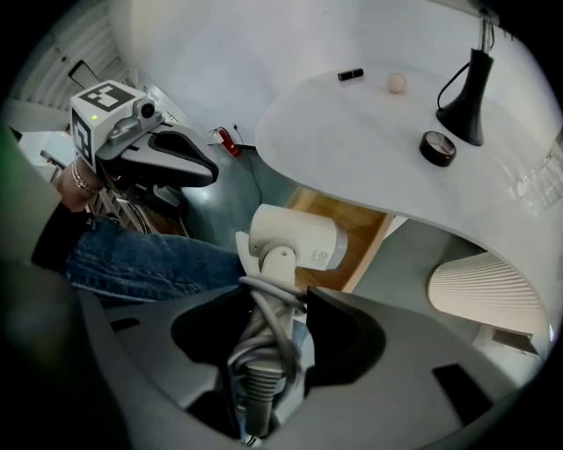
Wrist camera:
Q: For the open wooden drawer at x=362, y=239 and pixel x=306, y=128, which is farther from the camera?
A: The open wooden drawer at x=362, y=239
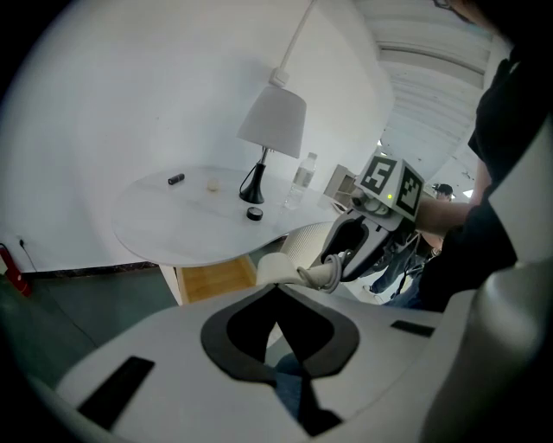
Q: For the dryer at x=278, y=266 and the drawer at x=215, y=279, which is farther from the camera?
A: The drawer
